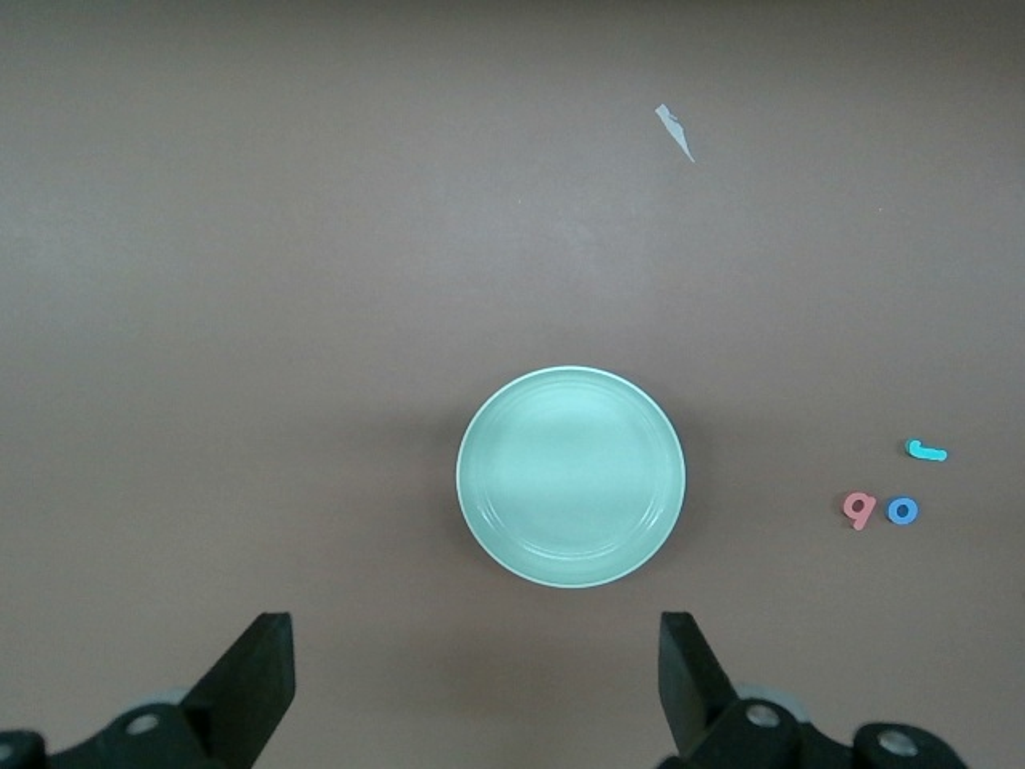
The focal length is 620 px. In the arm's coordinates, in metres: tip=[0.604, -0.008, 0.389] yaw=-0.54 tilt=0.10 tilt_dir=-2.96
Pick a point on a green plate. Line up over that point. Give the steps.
Green plate: pixel (572, 476)
Where the gripper would land: (540, 391)
Offset right in the picture ≈ 0.028 m
Offset up in the picture ≈ -0.078 m
Picture right, in the arm's axes = (cos(yaw), sin(yaw)) = (cos(-0.54), sin(-0.54)) = (0.858, -0.514)
Picture up, in the arm's axes = (-sin(yaw), cos(yaw)) = (0.514, 0.858)
Move = offset right * picture right + offset up * picture up = 0.028 * (0.858, -0.514) + (-0.078) * (0.514, 0.858) = (-0.016, -0.081) m
Goal = tip + move = (0.604, -0.008) + (-0.016, -0.081) = (0.588, -0.089) m
Distance to move = sqrt((-0.016)^2 + (-0.081)^2) = 0.083 m
Lined up before the move (within 0.02 m)? 0.083 >= 0.02, so no
